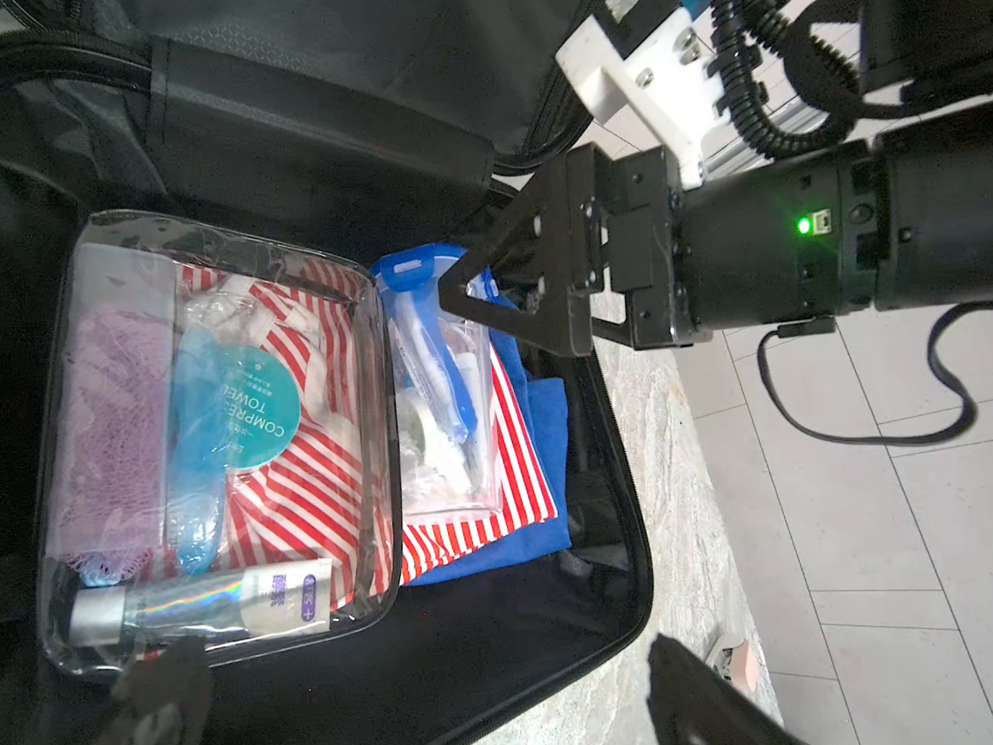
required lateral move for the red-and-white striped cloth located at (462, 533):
Right.
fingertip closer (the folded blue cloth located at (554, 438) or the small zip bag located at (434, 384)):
The small zip bag.
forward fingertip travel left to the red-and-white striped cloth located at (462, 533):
15.9 cm.
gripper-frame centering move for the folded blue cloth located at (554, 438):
9.5 cm to the right and 9.4 cm down.
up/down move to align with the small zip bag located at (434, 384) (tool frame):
4.0 cm down.
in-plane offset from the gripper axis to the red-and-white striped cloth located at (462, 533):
2.2 cm to the right and 11.6 cm down.
